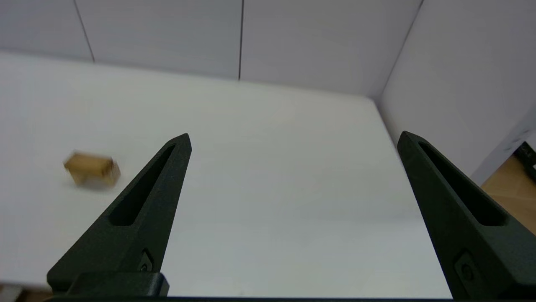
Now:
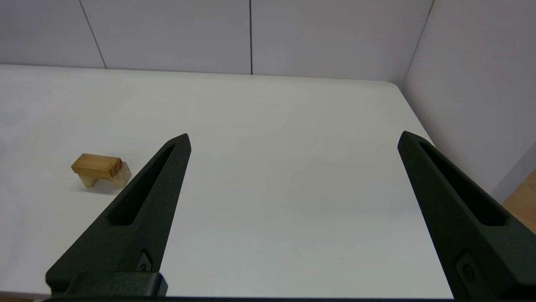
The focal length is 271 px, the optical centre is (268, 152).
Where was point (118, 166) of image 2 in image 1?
[109, 165]
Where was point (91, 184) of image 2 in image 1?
[81, 182]
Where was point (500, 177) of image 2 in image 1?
hidden
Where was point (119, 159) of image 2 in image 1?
[110, 157]
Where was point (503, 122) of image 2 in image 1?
[456, 148]
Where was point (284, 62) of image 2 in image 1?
[271, 69]
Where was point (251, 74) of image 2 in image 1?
[238, 77]
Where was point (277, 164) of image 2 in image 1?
[258, 171]
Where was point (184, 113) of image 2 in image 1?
[172, 114]
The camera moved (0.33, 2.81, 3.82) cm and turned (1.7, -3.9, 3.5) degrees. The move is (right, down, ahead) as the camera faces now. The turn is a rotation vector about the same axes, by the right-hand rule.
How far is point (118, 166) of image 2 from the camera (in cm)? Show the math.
Same point in image 1: (109, 165)
Lens distortion: small
With the camera's turn undone = (109, 165) rotated by (-1.7, 3.9, -3.5) degrees = (134, 181)
Disparity in x = 134 − 118 = 16 px
Pixels from centre = 134 − 268 = -134 px
Depth = (focal length × move right − pixels from centre × move ahead) / disparity = (271 × 0.33 − (-134) × 3.82) / 16 = (89.43 − (-511.88)) / 16 = 601.31 / 16 = 37.6 cm
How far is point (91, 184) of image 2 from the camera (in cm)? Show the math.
Same point in image 1: (81, 182)
Lens distortion: small
With the camera's turn undone = (81, 182) rotated by (-1.7, 3.9, -3.5) degrees = (109, 199)
Disparity in x = 109 − 91 = 18 px
Pixels from centre = 109 − 268 = -159 px
Depth = (focal length × move right − pixels from centre × move ahead) / disparity = (271 × 0.33 − (-159) × 3.82) / 18 = (89.43 − (-607.38)) / 18 = 696.81 / 18 = 38.7 cm
